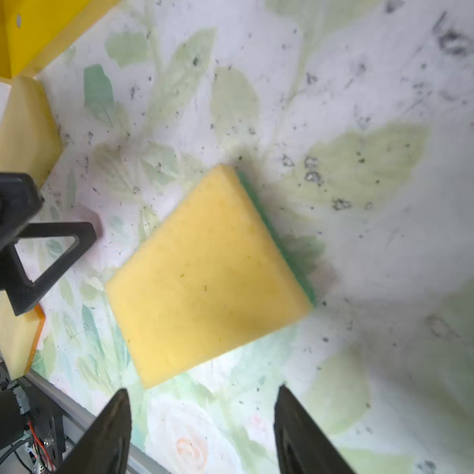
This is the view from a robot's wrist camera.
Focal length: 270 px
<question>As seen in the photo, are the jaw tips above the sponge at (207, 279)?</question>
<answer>No.</answer>
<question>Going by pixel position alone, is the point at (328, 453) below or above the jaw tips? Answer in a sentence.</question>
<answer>The point at (328, 453) appears below the jaw tips in the photo.</answer>
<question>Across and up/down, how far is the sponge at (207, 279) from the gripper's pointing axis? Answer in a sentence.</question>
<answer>The alignment correction needed for the sponge at (207, 279) in the gripper's own frame is 4 mm right and 21 mm up.</answer>
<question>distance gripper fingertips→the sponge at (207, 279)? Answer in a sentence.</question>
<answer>The Euclidean distance from the gripper fingertips to the sponge at (207, 279) is 48 mm.</answer>
